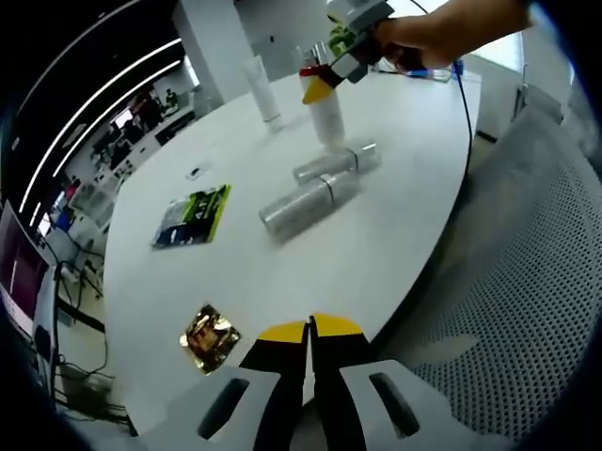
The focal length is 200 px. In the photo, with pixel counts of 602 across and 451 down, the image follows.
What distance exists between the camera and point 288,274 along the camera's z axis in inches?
7.61

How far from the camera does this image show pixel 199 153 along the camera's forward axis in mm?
481

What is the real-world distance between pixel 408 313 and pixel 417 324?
0.044ft

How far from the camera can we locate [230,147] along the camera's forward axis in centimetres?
43.4

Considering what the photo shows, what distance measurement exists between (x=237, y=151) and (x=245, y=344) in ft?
1.247

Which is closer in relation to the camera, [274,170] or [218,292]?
[218,292]

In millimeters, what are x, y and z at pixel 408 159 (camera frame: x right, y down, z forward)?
(154, -99, 256)

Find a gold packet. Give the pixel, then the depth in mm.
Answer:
(209, 336), 166 mm

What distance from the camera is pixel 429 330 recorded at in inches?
5.04

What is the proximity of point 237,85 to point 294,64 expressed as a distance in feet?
3.010

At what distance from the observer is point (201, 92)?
1.584 meters

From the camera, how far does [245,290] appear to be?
0.631ft

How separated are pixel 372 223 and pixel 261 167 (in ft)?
0.700

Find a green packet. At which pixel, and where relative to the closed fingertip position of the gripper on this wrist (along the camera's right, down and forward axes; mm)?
(191, 214), offset (-187, -69, 172)

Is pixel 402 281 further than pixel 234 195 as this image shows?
No

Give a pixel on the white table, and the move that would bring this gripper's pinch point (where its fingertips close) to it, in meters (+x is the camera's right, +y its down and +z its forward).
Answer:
(376, 235), offset (0.076, -0.041, 0.071)

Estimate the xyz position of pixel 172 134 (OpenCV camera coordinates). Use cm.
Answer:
(-166.7, -115.3, 192.6)

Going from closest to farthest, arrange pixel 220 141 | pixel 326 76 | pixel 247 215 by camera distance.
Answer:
pixel 326 76 → pixel 247 215 → pixel 220 141

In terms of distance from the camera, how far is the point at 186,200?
329 mm

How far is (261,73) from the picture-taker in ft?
1.032
